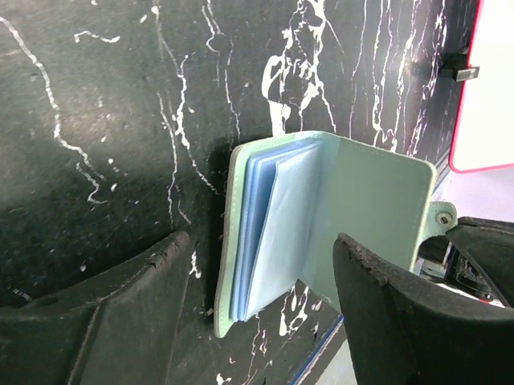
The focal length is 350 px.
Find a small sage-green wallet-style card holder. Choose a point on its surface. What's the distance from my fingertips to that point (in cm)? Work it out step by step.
Where the fingertips would meet: at (258, 237), depth: about 14.9 cm
Small sage-green wallet-style card holder: at (368, 201), depth: about 18.8 cm
Forward = object depth - fingertip depth = 18.8 - 14.9 = 3.9 cm
Right of the fingertips: about 5.8 cm
Down from the fingertips: about -1.5 cm
Straight-line distance = sqrt(forward^2 + right^2 + down^2) = sqrt(3.9^2 + 5.8^2 + (-1.5)^2) = 7.1 cm
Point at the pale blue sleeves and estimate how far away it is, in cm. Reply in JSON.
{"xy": [271, 217], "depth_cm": 17.7}
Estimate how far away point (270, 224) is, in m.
0.18
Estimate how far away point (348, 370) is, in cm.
45.5
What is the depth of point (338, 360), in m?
0.42
